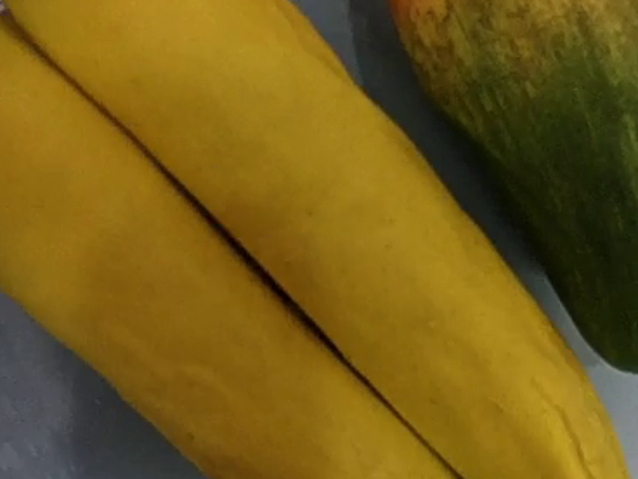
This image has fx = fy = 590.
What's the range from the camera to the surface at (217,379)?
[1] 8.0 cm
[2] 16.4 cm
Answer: [1] 8.0 cm
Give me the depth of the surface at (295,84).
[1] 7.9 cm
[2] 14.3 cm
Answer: [1] 7.9 cm
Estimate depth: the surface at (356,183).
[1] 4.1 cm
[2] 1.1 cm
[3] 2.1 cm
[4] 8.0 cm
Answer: [4] 8.0 cm
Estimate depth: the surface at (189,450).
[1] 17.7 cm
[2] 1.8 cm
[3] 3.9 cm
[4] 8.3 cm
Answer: [4] 8.3 cm
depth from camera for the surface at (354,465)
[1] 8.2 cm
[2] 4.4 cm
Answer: [1] 8.2 cm
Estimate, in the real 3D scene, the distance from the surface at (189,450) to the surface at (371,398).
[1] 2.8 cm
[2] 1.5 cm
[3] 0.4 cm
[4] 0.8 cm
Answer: [1] 2.8 cm
